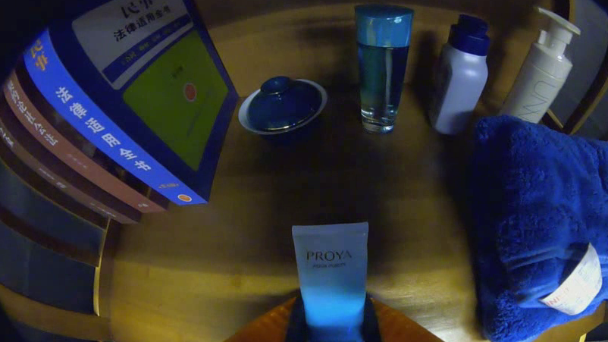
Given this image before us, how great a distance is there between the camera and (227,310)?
0.154 metres

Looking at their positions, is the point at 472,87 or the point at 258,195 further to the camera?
the point at 258,195

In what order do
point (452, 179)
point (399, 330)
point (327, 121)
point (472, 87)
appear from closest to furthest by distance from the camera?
point (399, 330)
point (472, 87)
point (452, 179)
point (327, 121)

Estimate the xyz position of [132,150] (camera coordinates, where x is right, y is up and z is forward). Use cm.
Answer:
(-11.7, 2.1, 13.9)

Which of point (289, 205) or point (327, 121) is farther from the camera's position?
point (327, 121)

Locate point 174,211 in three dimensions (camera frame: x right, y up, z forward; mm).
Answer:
(-129, -41, 220)

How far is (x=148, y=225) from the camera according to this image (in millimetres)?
217

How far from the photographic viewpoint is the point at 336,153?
0.733 ft

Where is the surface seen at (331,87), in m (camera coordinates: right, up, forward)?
(0.030, 0.117, 0.286)

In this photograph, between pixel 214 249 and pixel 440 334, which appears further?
pixel 214 249

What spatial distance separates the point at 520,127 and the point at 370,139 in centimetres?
13.7

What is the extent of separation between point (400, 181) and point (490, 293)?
0.124 m

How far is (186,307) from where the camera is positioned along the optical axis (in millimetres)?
159

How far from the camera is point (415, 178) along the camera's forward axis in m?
0.192

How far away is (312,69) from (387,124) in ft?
0.386

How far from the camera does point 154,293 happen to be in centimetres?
17.0

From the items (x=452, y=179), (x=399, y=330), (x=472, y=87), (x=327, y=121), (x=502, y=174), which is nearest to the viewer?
(x=399, y=330)

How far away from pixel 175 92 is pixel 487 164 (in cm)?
23.8

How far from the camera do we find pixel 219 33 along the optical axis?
0.213 m

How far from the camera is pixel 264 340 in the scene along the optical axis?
78 mm

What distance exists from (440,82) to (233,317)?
10.85 inches

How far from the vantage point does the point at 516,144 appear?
10.6 centimetres

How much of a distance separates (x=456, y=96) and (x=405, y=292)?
181 mm
